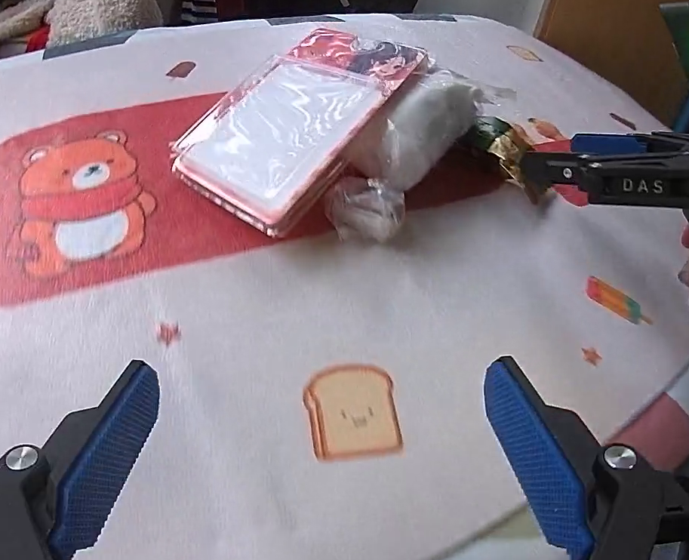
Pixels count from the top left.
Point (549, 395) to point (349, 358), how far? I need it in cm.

around 10.4 cm

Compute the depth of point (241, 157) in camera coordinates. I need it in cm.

around 25.8 cm

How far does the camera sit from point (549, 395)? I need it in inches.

around 8.5 in

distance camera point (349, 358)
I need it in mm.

around 216 mm

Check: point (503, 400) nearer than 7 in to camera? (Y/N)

Y

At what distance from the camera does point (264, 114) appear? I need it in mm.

around 269 mm

